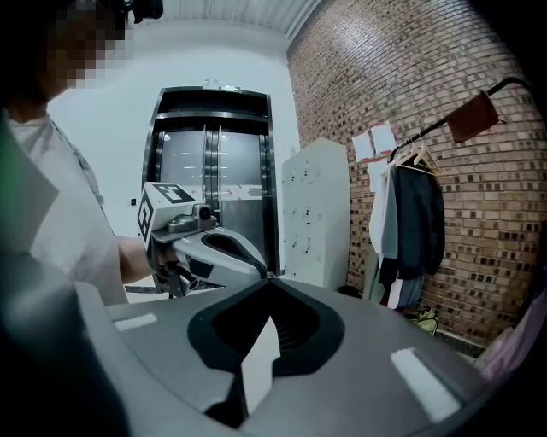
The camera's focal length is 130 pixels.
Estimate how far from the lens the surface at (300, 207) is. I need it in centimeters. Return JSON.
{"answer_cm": 162.0}
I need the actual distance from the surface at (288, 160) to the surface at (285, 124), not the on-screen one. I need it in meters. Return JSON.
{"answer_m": 0.937}
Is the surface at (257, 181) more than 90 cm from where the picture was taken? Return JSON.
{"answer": true}
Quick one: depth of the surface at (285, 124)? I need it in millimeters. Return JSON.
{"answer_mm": 2113}
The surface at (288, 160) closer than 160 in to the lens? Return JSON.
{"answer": true}
